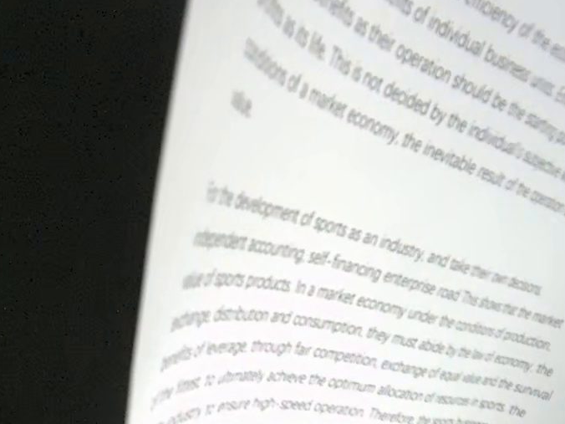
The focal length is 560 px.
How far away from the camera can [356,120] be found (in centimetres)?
11.4

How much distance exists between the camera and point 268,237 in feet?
0.342

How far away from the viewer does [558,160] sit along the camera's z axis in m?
0.162

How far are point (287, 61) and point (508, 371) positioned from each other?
0.118 metres

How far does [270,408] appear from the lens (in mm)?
118

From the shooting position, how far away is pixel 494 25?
0.446ft

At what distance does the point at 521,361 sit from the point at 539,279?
0.075ft

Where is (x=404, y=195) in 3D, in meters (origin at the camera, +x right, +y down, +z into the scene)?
(0.023, -0.002, 0.130)

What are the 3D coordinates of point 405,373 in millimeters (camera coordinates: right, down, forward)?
(29, 38, 149)

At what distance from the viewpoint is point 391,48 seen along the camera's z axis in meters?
0.116

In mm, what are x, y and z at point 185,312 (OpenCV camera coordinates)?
(-16, 15, 92)

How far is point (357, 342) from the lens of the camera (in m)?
0.133

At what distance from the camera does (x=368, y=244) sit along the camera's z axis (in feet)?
0.415

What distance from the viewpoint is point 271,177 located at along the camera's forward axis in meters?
0.101
